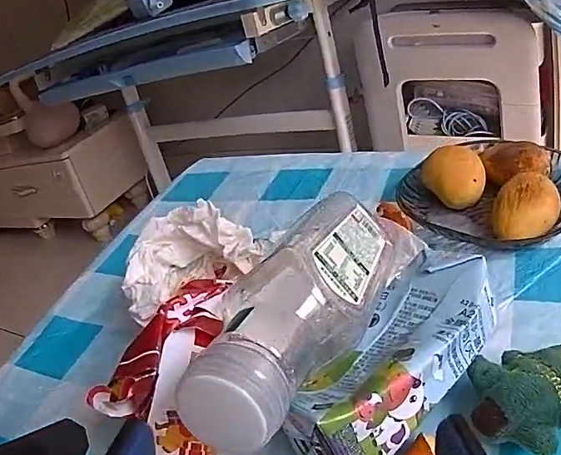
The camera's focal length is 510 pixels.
[request] Please tell me the depth of pixel column 17, row 8 as seen from the camera. A rough figure will do.
[reply] 63 inches.
[request] how far between pixel column 280, row 321 and the milk carton located at column 397, row 373
A rough figure will do. If something is missing from the image, reply 'n/a'.
[reply] 2 inches.
[request] Where along the depth axis is pixel column 292, row 408, counting from the camera? A rough figure will do.
[reply] 8 inches.
